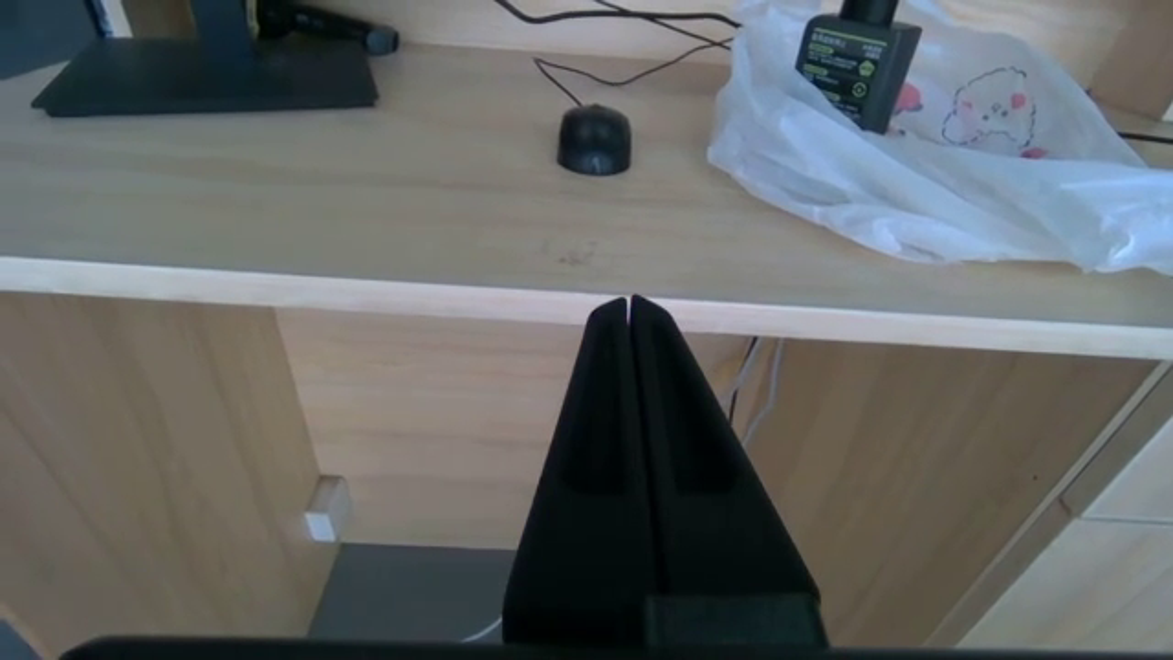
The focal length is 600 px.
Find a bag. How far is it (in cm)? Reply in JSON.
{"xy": [953, 165], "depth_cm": 29.9}
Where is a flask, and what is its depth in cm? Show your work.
Position in the image: (853, 54)
Edge pixels: (803, 37), (907, 74)
Span in pixels = √((907 − 803)² + (74 − 37)²) = 110 px
True span ≈ 6.9 cm
Distance from the camera = focal length × true span ÷ span in pixels = 600 × 6.9 ÷ 110 = 37.6 cm
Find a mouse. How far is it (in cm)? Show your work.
Position in the image: (594, 140)
Edge pixels: (559, 140), (631, 140)
Span in pixels = 631 − 559 = 72 px
True span ≈ 4.9 cm
Distance from the camera = focal length × true span ÷ span in pixels = 600 × 4.9 ÷ 72 = 40.8 cm
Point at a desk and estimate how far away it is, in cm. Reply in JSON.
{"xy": [275, 202], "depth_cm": 35.3}
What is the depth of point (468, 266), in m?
0.31
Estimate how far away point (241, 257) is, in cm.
30.4
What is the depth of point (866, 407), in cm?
62.9
